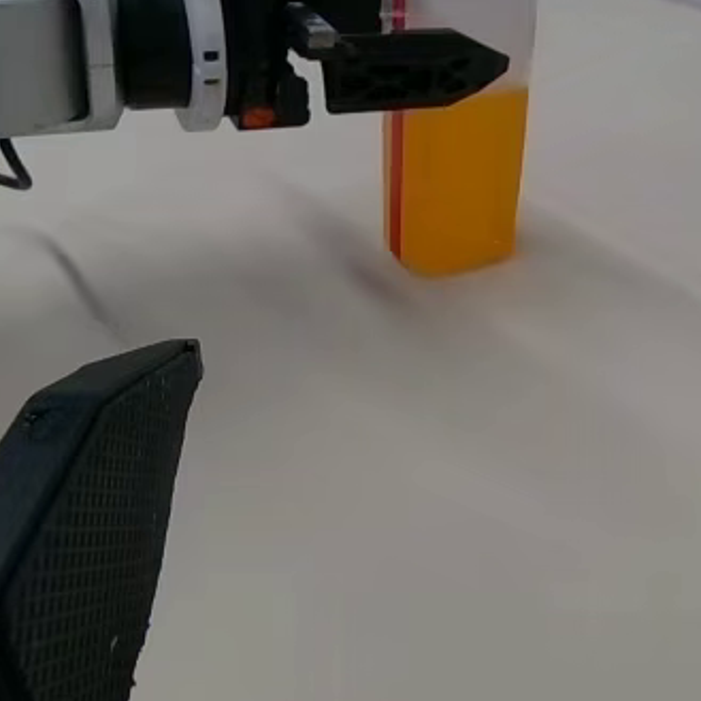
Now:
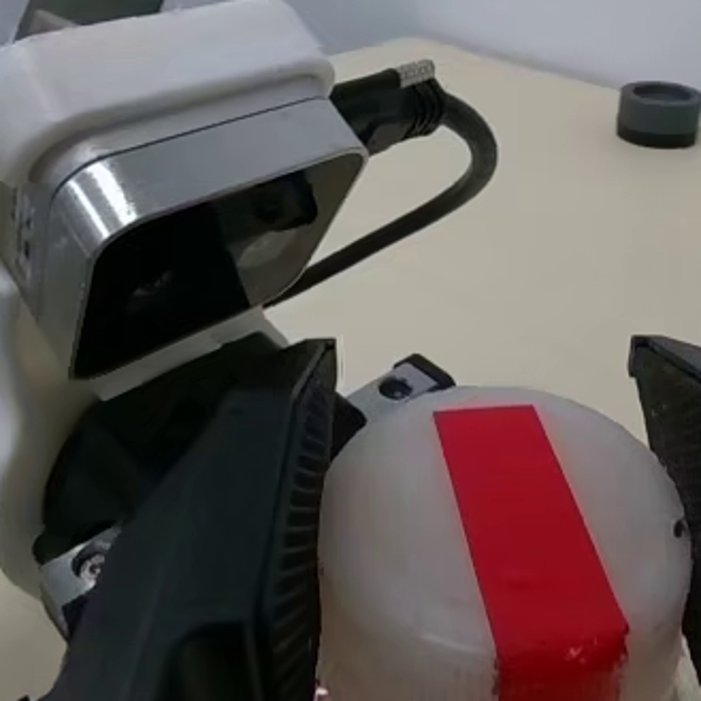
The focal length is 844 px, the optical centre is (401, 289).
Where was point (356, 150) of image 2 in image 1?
moved
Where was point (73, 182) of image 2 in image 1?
moved
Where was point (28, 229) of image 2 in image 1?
moved
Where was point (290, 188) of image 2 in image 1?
moved
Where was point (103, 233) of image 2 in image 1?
moved
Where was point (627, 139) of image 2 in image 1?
out of view
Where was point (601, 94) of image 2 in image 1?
out of view
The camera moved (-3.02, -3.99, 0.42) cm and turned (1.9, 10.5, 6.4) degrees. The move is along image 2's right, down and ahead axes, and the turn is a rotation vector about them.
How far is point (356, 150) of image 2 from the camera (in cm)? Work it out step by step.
Match in image 1: it moved, so can't triangulate
Depth by eye ≈ 11.6 cm
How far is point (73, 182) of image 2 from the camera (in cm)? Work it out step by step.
Match in image 1: it moved, so can't triangulate
Depth by eye ≈ 9.9 cm
